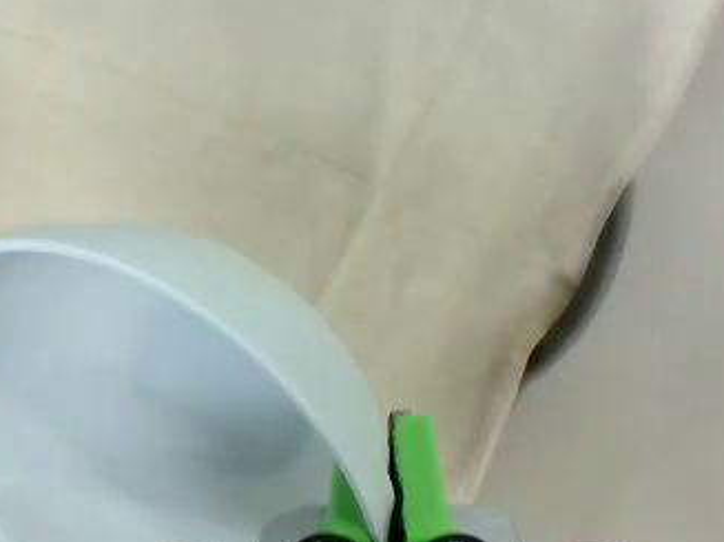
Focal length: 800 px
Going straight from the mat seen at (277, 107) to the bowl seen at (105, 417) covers 22.5 centimetres.
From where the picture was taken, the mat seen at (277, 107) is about 36.5 centimetres away.
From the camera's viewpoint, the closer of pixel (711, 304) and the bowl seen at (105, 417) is the bowl seen at (105, 417).
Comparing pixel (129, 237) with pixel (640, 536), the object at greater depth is pixel (640, 536).
